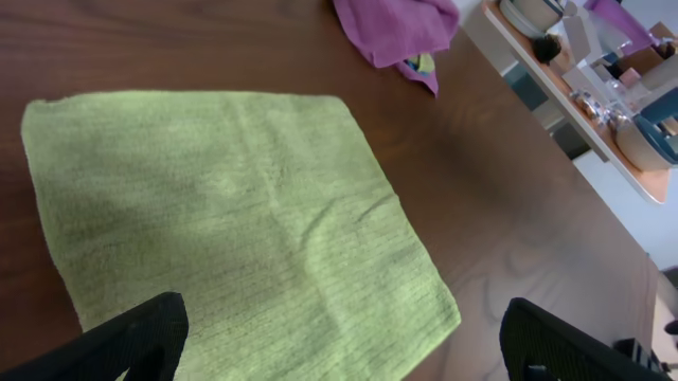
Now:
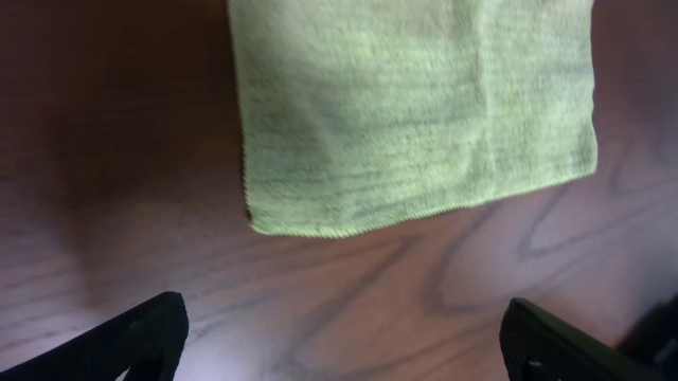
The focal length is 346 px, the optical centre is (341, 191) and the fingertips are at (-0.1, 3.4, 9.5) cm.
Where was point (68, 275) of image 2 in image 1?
out of view
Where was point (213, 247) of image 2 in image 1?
out of view
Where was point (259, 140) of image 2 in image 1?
out of view
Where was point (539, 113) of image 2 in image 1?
[391, 303]
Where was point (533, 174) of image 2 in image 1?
[407, 355]
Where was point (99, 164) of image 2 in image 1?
out of view
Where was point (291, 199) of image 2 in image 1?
out of view
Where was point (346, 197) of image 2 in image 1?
out of view
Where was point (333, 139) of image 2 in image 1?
out of view
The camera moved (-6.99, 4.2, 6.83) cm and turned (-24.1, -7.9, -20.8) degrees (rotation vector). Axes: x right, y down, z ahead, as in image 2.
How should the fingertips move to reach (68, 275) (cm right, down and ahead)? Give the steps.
Match in image 1: out of view, so can't triangulate
Depth ≈ 12.6 cm
Right of the camera ≈ -10.1 cm
Down from the camera ≈ 3.1 cm
From the fingertips = (right, down, depth) - fingertips = (-10.1, 3.1, 12.6) - (-0.1, 3.4, 9.5) = (-10.0, -0.3, 3.1) cm
Would closing now pinch that exact spot? no
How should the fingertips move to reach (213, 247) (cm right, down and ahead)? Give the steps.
Match in image 1: out of view, so can't triangulate
Depth ≈ 15.0 cm
Right of the camera = (x - centre x) · depth / focal length = (213 - 341) · 15.0 / 346 = -5.5 cm
Down from the camera = (y - centre y) · depth / focal length = (247 - 191) · 15.0 / 346 = 2.4 cm
From the fingertips = (right, down, depth) - fingertips = (-5.5, 2.4, 15.0) - (-0.1, 3.4, 9.5) = (-5.4, -1.0, 5.5) cm
Would closing now pinch that exact spot? no
